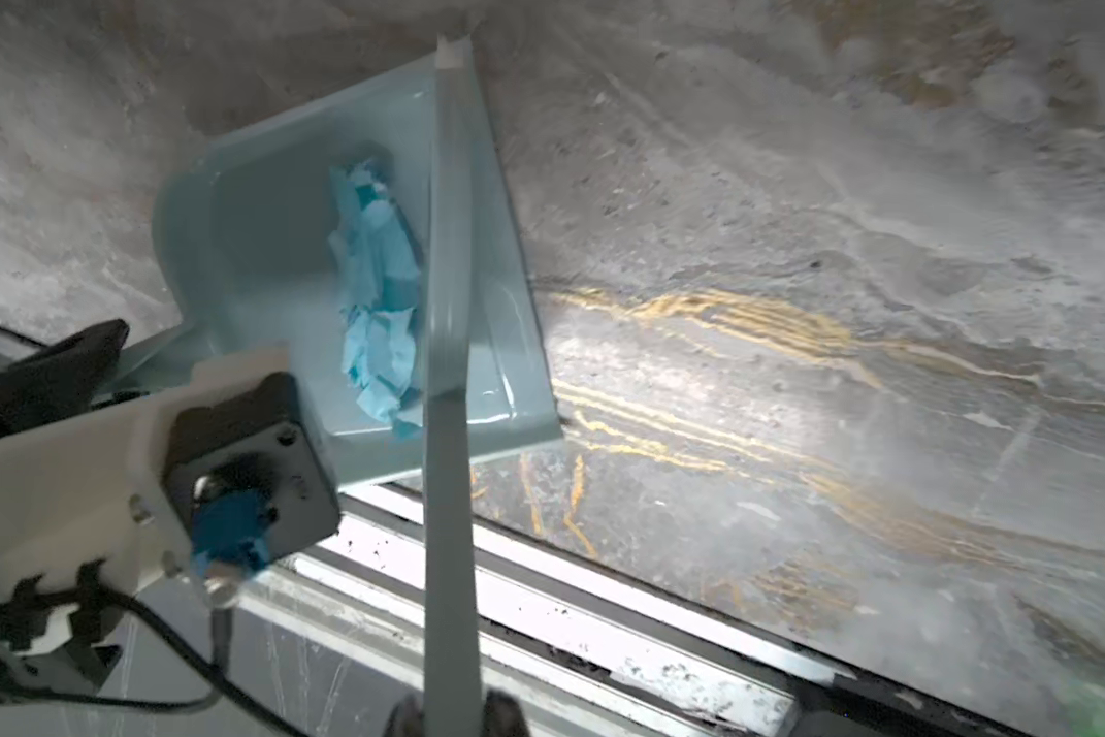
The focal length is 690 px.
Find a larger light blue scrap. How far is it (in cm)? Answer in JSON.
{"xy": [380, 274], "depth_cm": 23.9}
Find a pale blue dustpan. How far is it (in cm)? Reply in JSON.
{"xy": [242, 226], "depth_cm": 24.6}
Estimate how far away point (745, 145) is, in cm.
20.6
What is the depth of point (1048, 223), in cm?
18.8
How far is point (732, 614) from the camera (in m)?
0.25
